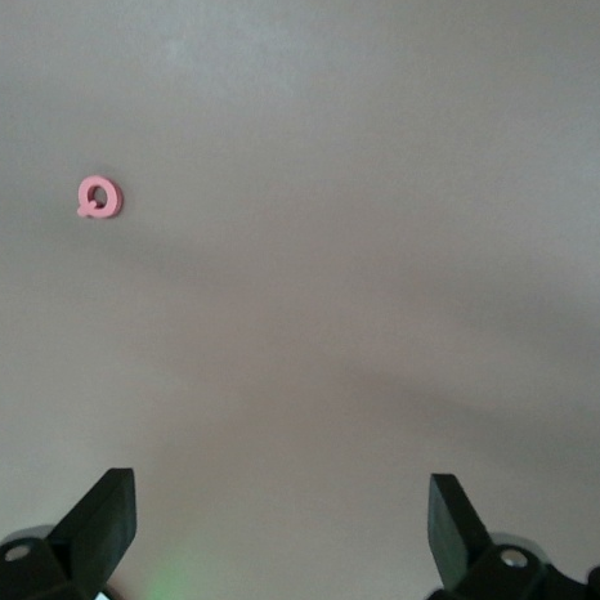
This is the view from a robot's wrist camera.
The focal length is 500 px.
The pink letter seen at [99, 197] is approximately 37 millimeters in width.
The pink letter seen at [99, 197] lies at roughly 397 millimeters from the camera.
